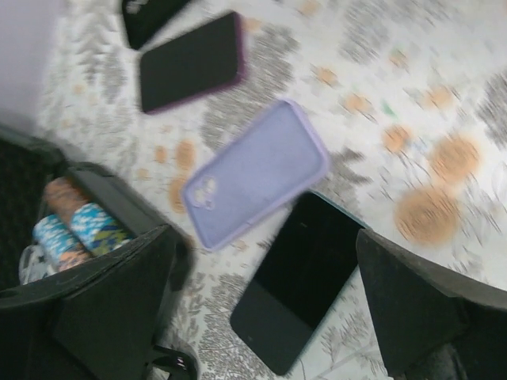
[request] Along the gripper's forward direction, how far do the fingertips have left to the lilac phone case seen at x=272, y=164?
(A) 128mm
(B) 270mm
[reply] (A) 128mm
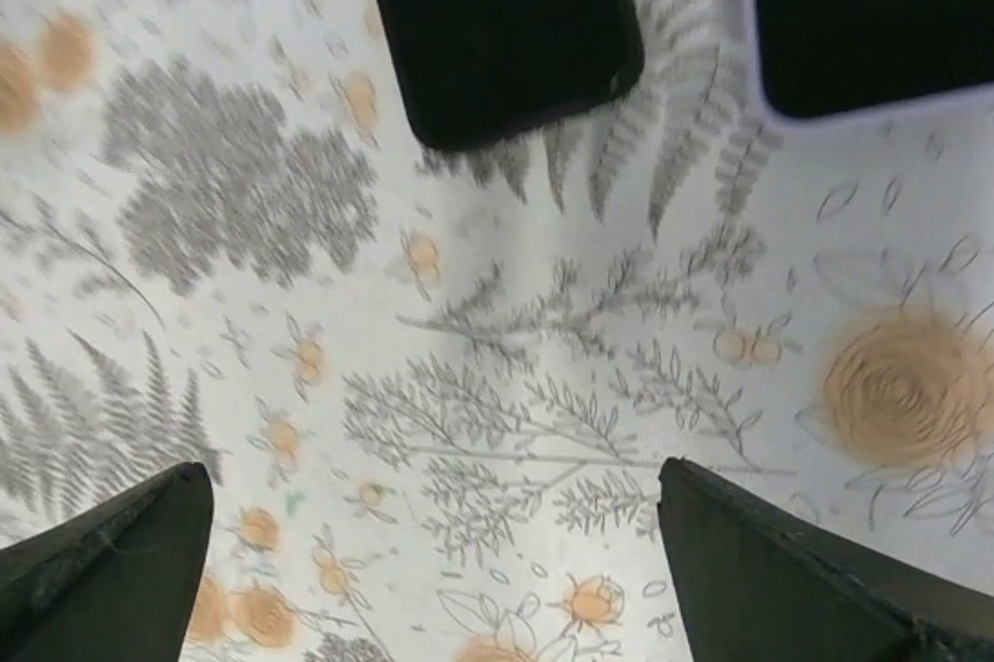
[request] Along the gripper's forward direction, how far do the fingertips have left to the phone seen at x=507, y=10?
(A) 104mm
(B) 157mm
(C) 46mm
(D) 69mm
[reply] (B) 157mm
